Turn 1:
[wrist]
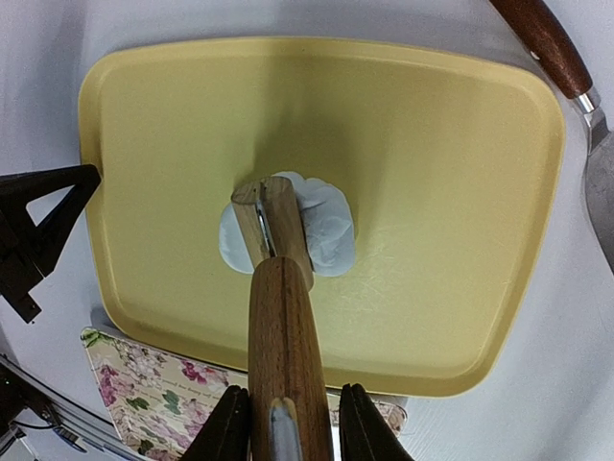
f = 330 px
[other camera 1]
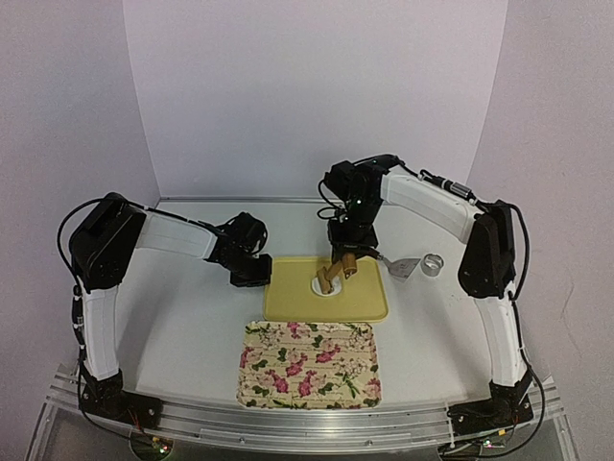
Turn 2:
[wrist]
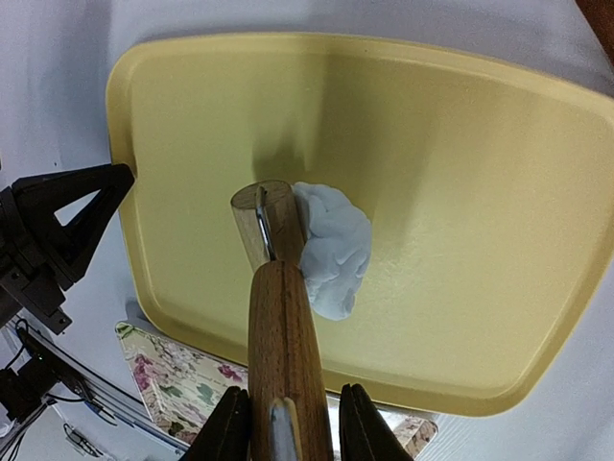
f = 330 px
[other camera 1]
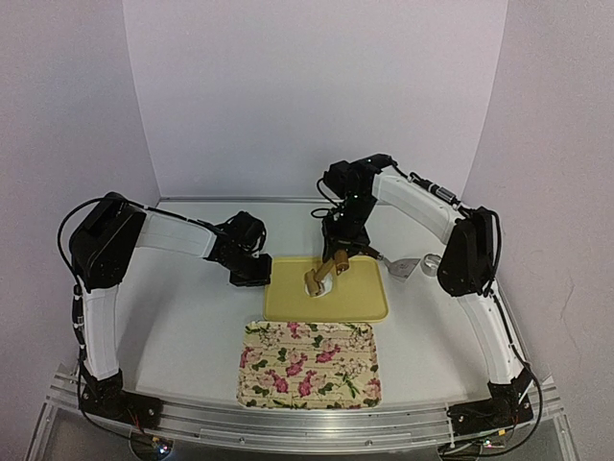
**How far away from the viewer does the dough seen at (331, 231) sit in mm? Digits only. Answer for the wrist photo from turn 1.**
148

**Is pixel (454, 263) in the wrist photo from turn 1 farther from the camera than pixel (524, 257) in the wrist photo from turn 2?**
Yep.

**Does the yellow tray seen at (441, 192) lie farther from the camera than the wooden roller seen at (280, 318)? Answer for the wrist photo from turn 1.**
Yep.

